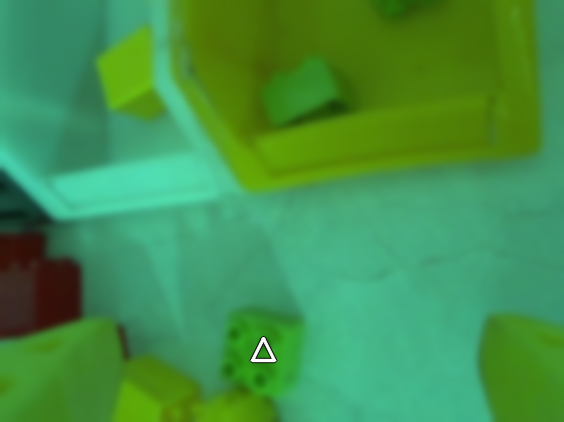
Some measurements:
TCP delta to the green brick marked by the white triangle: left: 1 centimeter / down: 10 centimeters / forward: 9 centimeters
